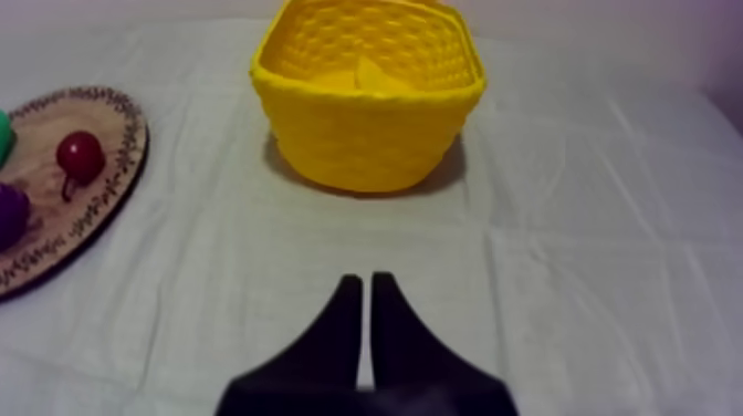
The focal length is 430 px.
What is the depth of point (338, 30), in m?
0.444
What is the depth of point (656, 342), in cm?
29.1
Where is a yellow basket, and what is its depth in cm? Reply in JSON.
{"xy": [367, 72], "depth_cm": 47.9}
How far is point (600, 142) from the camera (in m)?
0.464
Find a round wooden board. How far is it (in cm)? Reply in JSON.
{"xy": [96, 110], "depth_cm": 39.8}
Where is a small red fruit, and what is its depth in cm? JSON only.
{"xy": [81, 157], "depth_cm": 31.3}
